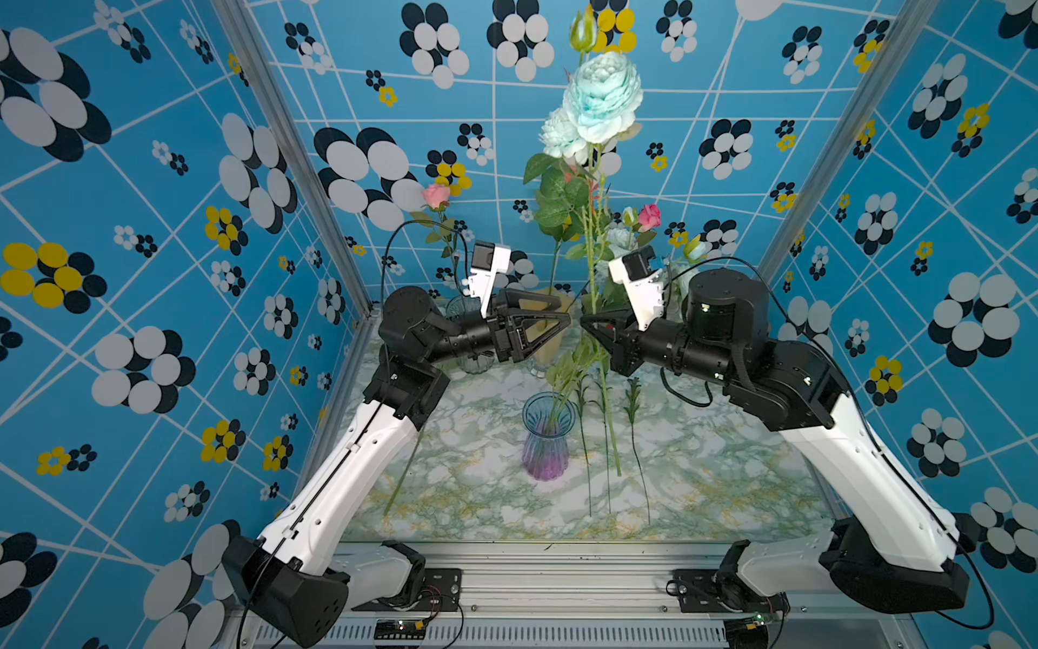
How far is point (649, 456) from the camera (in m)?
0.925
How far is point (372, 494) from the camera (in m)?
0.874
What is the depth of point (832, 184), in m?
0.920
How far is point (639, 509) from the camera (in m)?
0.850
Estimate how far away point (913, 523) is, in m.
0.374
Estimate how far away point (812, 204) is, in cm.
96.0
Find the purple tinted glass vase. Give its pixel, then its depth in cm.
(548, 417), 77.9 cm
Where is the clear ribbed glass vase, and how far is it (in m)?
(467, 306), 0.971 m
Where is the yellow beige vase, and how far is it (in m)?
(549, 354), 0.960 m
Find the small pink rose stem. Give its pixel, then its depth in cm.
(650, 216), 78.8 cm
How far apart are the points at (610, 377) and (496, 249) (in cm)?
65.6
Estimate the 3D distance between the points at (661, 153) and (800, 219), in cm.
40.0
